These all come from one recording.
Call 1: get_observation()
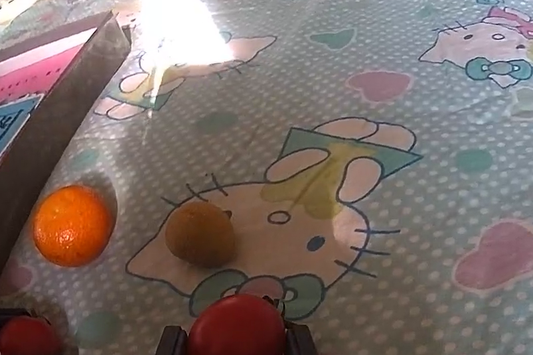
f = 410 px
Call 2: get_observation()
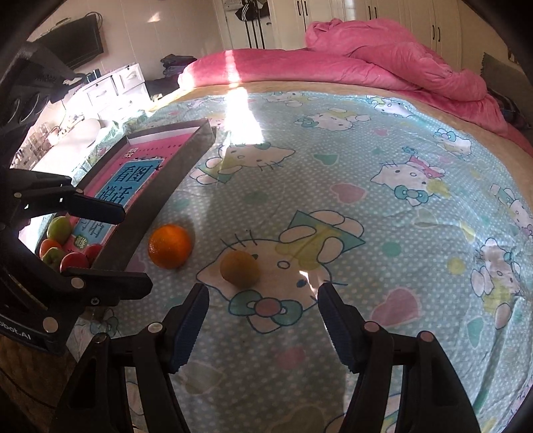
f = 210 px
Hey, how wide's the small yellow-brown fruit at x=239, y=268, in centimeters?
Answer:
about 3.1 cm
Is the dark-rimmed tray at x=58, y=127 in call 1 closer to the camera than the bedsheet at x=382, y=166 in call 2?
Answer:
no
